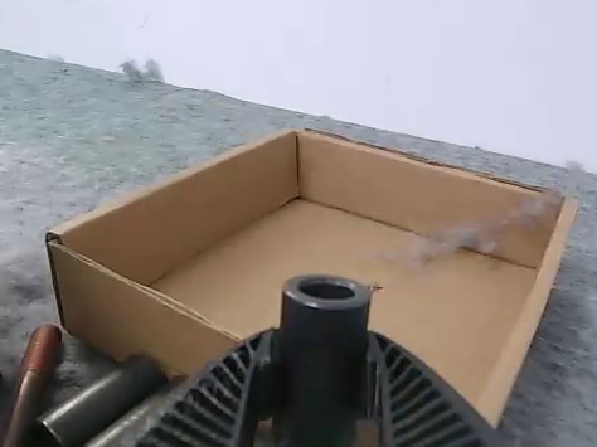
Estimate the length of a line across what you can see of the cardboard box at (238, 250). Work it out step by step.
Real size ≈ 18.0 cm
Endpoints: (64, 223), (545, 299)
Apparent size = √((545 - 64)² + (299 - 223)²) = 487 px
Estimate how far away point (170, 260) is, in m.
0.27
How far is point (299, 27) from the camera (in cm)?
46.6
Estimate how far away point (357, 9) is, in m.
0.44
